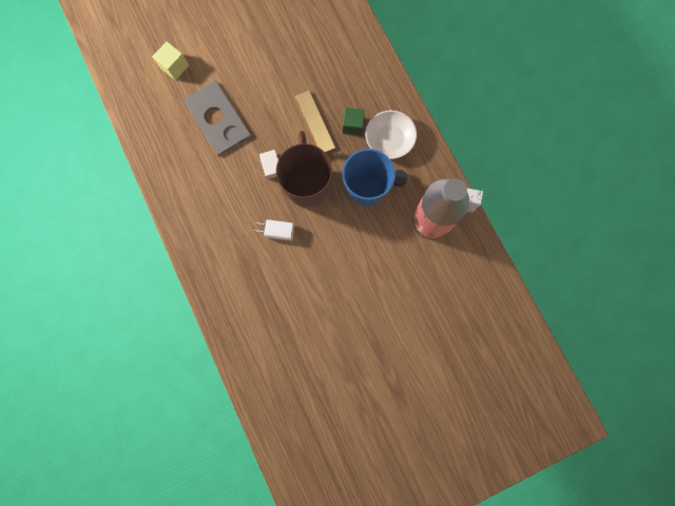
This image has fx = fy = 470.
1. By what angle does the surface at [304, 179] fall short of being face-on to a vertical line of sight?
0 deg
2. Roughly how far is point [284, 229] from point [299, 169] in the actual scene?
11.1 cm
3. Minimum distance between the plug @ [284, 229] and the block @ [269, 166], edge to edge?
7.5 cm
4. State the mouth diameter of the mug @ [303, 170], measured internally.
8.3 cm
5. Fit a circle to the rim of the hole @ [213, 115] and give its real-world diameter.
3.3 cm
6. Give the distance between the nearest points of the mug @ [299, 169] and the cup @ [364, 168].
1.6 cm
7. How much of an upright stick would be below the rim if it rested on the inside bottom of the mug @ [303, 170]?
8.2 cm
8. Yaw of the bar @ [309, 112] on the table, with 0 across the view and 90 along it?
67 deg
